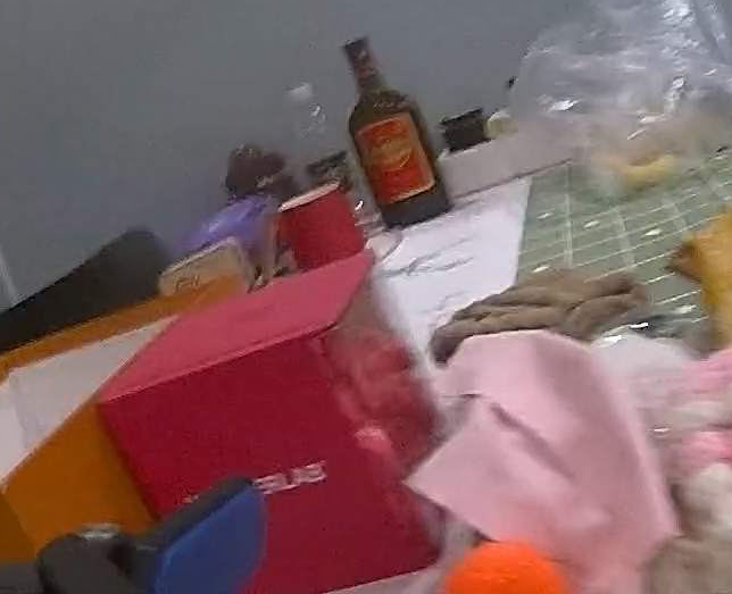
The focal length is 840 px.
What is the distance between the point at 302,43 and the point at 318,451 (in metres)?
1.010

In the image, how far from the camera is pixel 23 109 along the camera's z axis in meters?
1.379

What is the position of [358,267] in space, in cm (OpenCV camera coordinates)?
(-0.4, -1.4, 41.0)

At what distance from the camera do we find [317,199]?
101.9 centimetres

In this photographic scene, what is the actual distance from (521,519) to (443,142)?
39.49 inches

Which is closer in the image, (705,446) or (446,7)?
(705,446)

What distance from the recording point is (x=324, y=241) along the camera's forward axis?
1026 mm

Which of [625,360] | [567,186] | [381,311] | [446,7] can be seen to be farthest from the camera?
[446,7]

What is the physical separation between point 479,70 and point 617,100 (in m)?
0.439

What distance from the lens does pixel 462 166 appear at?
1163 mm

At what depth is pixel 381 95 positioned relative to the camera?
1.085 m

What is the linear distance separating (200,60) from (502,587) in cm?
117.1

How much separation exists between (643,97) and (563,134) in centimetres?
9.0

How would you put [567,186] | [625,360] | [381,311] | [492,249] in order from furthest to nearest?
[567,186]
[492,249]
[381,311]
[625,360]

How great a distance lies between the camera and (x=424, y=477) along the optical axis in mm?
313

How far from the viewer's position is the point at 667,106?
2.574ft

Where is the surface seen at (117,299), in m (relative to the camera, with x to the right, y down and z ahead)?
(-0.334, 0.003, 1.110)

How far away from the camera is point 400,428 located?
372mm

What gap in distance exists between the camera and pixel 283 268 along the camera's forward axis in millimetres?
1091

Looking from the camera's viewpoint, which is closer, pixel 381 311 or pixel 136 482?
pixel 136 482

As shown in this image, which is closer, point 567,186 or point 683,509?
point 683,509

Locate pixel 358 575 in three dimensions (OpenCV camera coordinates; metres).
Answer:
(-0.006, 0.123, 0.366)

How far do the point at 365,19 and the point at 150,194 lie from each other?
1.484ft
